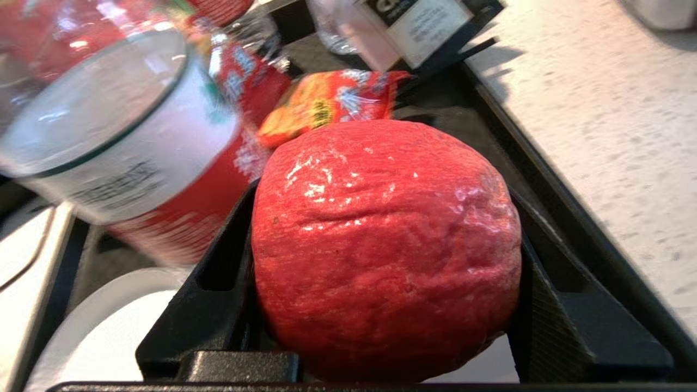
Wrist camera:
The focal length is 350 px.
[request] Estimate depth: the pale speckled counter at (599, 109).
[A] 4 in [B] 8 in
[reply] B
[request] Estimate depth: pixel (617, 26).
[A] 27 in [B] 48 in [C] 9 in [D] 16 in
[reply] C
[request] Estimate depth: the red-and-yellow snack packet at (326, 100).
[A] 5 in [B] 8 in [C] 22 in [D] 13 in
[reply] B
[request] Estimate depth: pixel (468, 121).
[A] 2 in [B] 5 in [C] 9 in
[reply] C
[request] Estimate depth: pixel (649, 196).
[A] 6 in [B] 3 in [C] 29 in [D] 14 in
[reply] A
[request] Estimate depth: pixel (443, 43).
[A] 4 in [B] 9 in [C] 2 in [D] 6 in
[reply] B
[request] What's the distance from my viewpoint to pixel (22, 158)?
[A] 8 in [B] 16 in [C] 33 in [D] 4 in
[reply] D
[request] What's the distance from my viewpoint to pixel (563, 165)?
[A] 4 in [B] 7 in
[reply] B
